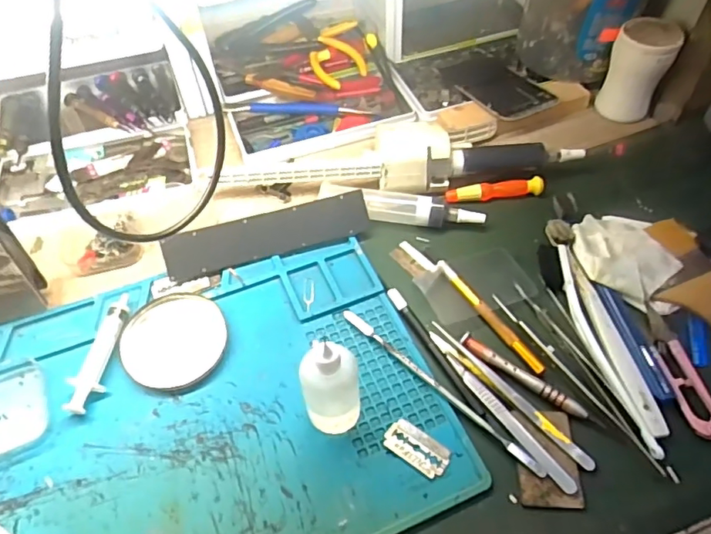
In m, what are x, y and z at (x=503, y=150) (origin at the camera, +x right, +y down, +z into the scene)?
(0.130, -0.103, 0.486)

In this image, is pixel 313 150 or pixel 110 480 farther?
pixel 313 150

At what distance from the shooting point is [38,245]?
483mm

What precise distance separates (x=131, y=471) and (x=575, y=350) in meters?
0.308

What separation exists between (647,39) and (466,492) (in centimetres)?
42.7

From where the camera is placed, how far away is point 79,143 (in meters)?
0.540

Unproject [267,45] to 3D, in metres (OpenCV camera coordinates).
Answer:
(-0.095, -0.239, 0.595)

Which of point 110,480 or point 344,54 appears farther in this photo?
point 344,54

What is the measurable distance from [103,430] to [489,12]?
2.151ft

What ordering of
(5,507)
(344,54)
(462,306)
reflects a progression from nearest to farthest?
(5,507)
(462,306)
(344,54)

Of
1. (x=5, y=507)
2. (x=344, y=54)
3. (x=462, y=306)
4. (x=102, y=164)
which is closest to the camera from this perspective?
(x=5, y=507)

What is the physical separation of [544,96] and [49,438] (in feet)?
1.696

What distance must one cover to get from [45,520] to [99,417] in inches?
2.64

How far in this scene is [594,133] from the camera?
548mm

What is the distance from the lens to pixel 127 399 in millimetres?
381

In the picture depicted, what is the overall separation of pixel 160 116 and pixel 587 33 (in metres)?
0.424

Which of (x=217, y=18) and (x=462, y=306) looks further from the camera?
(x=217, y=18)

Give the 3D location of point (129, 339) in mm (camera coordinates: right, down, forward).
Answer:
(-165, 53, 402)

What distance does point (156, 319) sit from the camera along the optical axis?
16.24 inches

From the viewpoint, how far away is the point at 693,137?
0.534 m

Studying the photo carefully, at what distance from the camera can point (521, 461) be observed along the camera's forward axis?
345 millimetres

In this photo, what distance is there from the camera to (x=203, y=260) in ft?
1.443

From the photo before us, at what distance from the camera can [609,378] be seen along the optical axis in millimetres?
375
